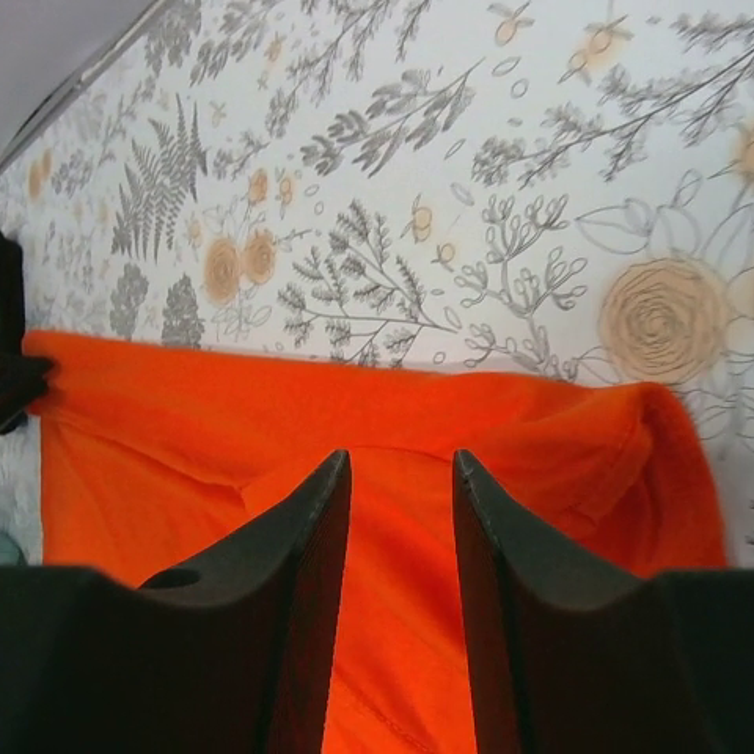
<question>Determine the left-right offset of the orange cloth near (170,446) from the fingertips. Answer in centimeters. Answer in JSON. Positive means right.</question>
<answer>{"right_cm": -15.3}</answer>
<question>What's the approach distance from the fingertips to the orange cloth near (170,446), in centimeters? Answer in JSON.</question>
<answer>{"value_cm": 14.6}</answer>
